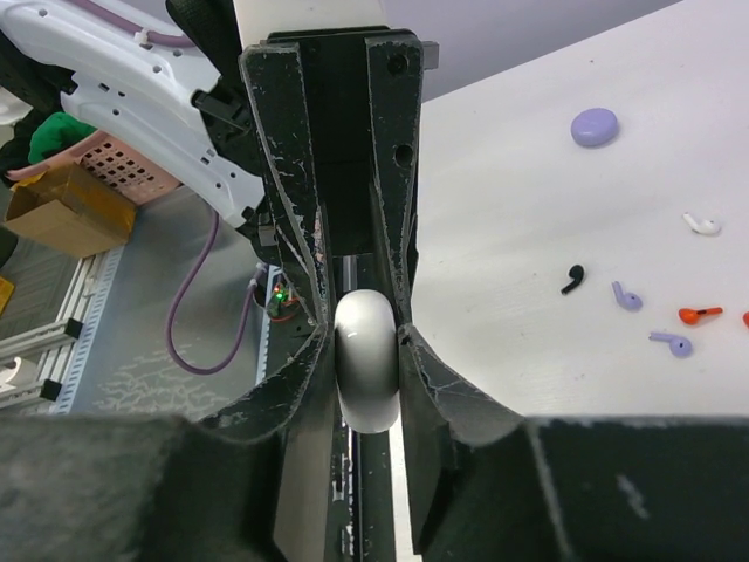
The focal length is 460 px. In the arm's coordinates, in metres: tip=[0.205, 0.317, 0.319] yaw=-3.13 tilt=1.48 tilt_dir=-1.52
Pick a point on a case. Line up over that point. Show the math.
Case: at (366, 361)
Going straight down, the gripper lands at: (368, 334)
Offset right in the picture ≈ 0.002 m
Offset up in the picture ≈ -0.012 m
Picture right, in the arm's axes = (cos(yaw), sin(yaw)) = (cos(-3.13), sin(-3.13)) = (-1.000, -0.012)
Picture up, in the arm's axes = (-sin(yaw), cos(yaw)) = (0.012, -1.000)
Move = offset right × picture right + offset up × picture up = 0.002 × (-1.000, -0.012) + (-0.012) × (0.012, -1.000) = (-0.002, 0.012) m
Target = tip + move = (0.205, 0.317) + (-0.002, 0.012) = (0.203, 0.329) m
Length of the move = √((-0.002)² + 0.012²) = 0.012 m
Lined up to begin with (within 0.02 m)? 0.012 < 0.02, so yes
